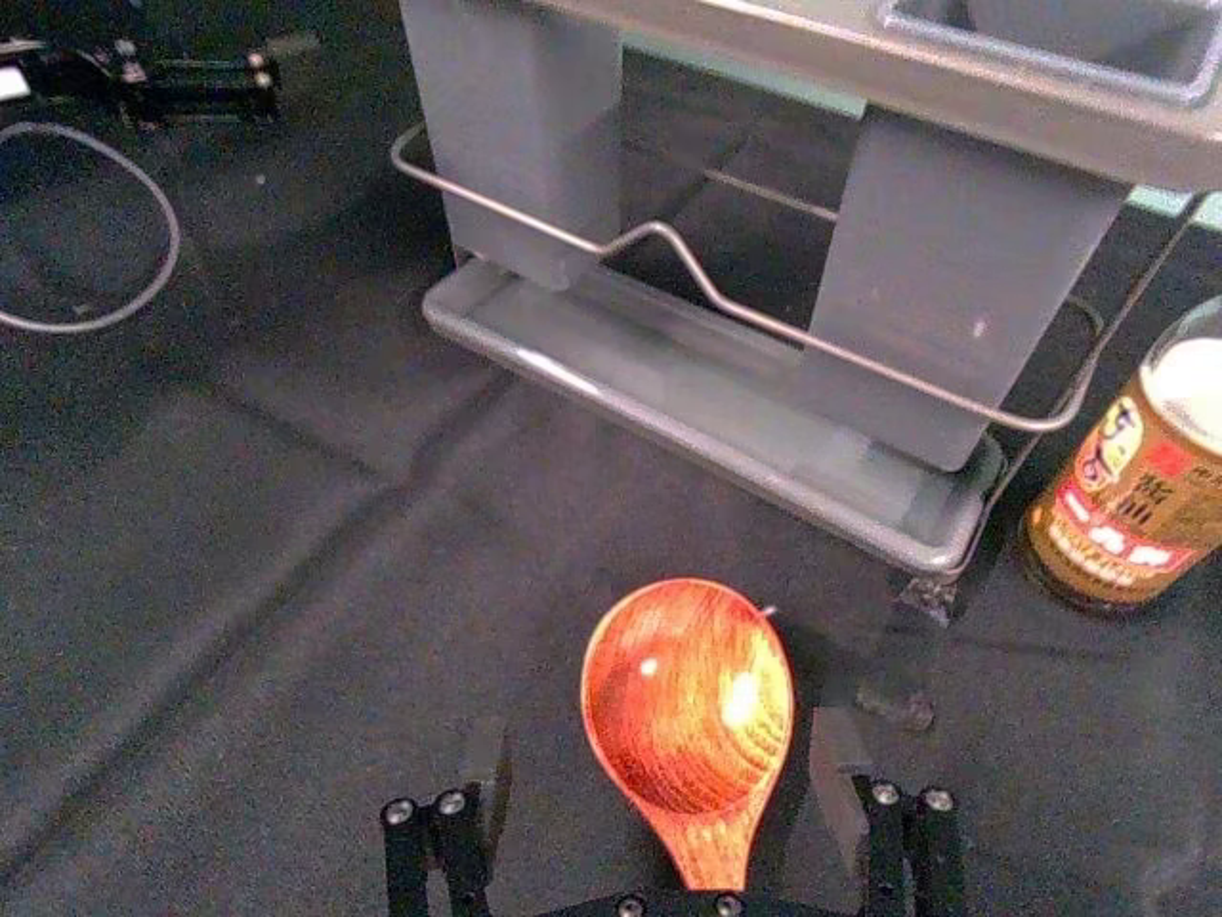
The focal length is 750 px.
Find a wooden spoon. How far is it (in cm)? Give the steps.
Position in the image: (684, 677)
Endpoints: (587, 734), (789, 734)
Size in pixels = 789 − 587 = 202 px
True size ≈ 5.6 cm
Depth = focal length × true size ÷ size in pixels = 750 × 5.6 ÷ 202 = 20.8 cm
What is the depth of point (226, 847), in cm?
21.7
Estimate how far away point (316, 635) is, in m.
0.253
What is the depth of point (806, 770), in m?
0.225
